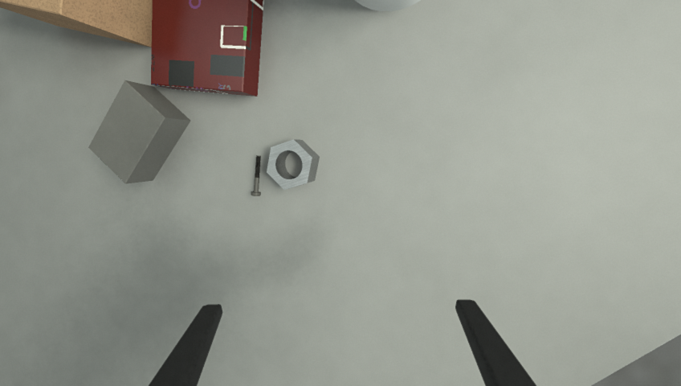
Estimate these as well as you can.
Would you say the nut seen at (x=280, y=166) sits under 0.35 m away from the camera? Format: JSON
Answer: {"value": true}
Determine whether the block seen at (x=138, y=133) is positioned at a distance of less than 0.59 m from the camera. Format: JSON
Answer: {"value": true}
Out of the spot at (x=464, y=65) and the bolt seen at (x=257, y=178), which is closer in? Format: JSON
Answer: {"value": "spot at (x=464, y=65)"}
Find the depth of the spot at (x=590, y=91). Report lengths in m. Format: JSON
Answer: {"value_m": 0.203}
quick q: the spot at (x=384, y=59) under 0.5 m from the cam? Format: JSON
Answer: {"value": true}
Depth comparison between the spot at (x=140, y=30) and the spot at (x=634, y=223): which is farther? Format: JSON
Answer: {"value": "spot at (x=140, y=30)"}
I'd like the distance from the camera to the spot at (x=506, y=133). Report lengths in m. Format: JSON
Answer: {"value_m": 0.218}
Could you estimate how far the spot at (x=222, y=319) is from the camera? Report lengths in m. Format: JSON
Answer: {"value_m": 0.294}
